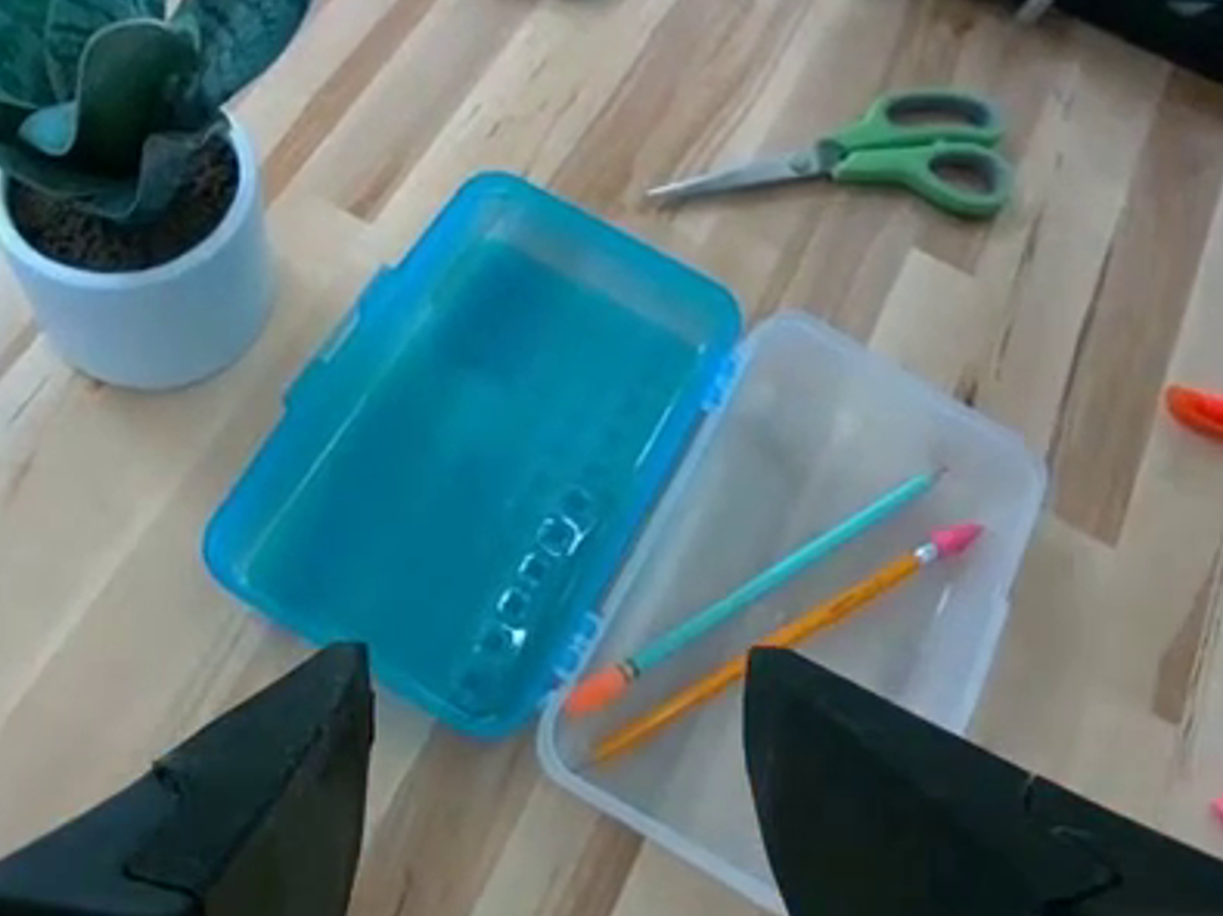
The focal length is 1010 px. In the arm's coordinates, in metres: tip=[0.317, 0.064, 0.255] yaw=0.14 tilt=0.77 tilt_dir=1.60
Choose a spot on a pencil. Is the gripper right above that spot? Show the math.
Pencil: at (951, 541)
Where the gripper would land: (444, 878)
Gap right in the image ≈ 0.204 m
Gap up in the image ≈ 0.129 m
Image right, in the arm's axes = (cos(yaw), sin(yaw)) = (cos(0.14), sin(0.14)) = (0.990, 0.140)
Image up, in the arm's axes = (-sin(yaw), cos(yaw)) = (-0.140, 0.990)
Move = gap right × image right + gap up × image up = 0.204 × (0.990, 0.140) + 0.129 × (-0.140, 0.990) = (0.184, 0.156) m
New position = tip + move = (0.317, 0.064) + (0.184, 0.156) = (0.501, 0.220) m
Distance to move = √(0.184² + 0.156²) = 0.241 m
Lined up (within 0.02 m)? 0.241 ≥ 0.02, so no
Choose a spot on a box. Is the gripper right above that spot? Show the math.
Box: at (550, 454)
Where the gripper would land: (444, 878)
Gap right in the image ≈ 0.041 m
Gap up in the image ≈ 0.165 m
Image right, in the arm's axes = (cos(yaw), sin(yaw)) = (cos(0.14), sin(0.14)) = (0.990, 0.140)
Image up, in the arm's axes = (-sin(yaw), cos(yaw)) = (-0.140, 0.990)
Move = gap right × image right + gap up × image up = 0.041 × (0.990, 0.140) + 0.165 × (-0.140, 0.990) = (0.017, 0.169) m
New position = tip + move = (0.317, 0.064) + (0.017, 0.169) = (0.334, 0.233) m
Distance to move = √(0.017² + 0.169²) = 0.170 m
Lined up (within 0.02 m)? 0.170 ≥ 0.02, so no
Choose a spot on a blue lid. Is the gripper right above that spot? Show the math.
Blue lid: at (426, 523)
Where the gripper would land: (444, 878)
Gap right in the image ≈ -0.009 m
Gap up in the image ≈ 0.132 m
Image right, in the arm's axes = (cos(yaw), sin(yaw)) = (cos(0.14), sin(0.14)) = (0.990, 0.140)
Image up, in the arm's axes = (-sin(yaw), cos(yaw)) = (-0.140, 0.990)
Move = gap right × image right + gap up × image up = -0.009 × (0.990, 0.140) + 0.132 × (-0.140, 0.990) = (-0.027, 0.129) m
New position = tip + move = (0.317, 0.064) + (-0.027, 0.129) = (0.290, 0.193) m
Distance to move = √((-0.027)² + 0.129²) = 0.132 m
Lined up (within 0.02 m)? 0.132 ≥ 0.02, so no
